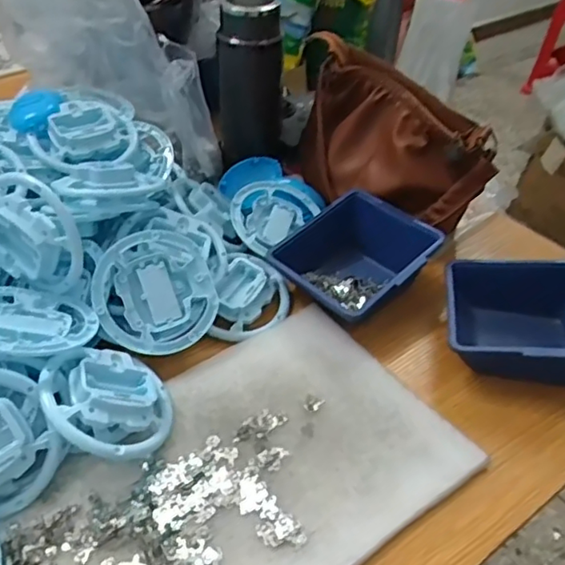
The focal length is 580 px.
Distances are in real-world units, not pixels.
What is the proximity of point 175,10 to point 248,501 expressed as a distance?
0.573 meters

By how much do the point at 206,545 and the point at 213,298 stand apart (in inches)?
7.92

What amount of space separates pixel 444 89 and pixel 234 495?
182.0cm

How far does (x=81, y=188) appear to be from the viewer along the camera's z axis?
19.63 inches

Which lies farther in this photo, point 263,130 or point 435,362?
point 263,130

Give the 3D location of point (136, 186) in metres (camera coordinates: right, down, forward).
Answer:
(-0.131, -0.086, 0.521)

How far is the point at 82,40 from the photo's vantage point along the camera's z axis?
2.156 ft

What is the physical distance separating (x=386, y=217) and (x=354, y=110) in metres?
0.126

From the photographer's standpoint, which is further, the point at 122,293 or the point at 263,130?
the point at 263,130

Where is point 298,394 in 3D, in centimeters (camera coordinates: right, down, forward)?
(1.3, 9.4, 48.7)

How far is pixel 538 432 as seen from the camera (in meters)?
0.474

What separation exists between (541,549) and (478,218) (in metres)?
0.750

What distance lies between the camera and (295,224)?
0.634 metres

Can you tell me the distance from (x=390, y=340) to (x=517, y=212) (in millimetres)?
1285

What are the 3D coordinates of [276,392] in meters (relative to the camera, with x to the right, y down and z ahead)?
(-0.005, 0.093, 0.490)

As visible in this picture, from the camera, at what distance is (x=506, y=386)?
19.82 inches

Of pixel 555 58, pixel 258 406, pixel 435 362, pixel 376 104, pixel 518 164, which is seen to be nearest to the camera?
pixel 258 406

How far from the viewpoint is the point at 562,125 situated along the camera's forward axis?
1.534m

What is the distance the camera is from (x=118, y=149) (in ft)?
1.905

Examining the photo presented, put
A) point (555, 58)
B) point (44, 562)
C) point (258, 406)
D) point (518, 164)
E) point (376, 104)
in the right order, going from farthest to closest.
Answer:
1. point (555, 58)
2. point (518, 164)
3. point (376, 104)
4. point (258, 406)
5. point (44, 562)

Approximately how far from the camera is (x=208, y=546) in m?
0.394

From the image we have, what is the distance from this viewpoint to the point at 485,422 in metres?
0.484

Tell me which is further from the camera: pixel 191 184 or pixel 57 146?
pixel 191 184
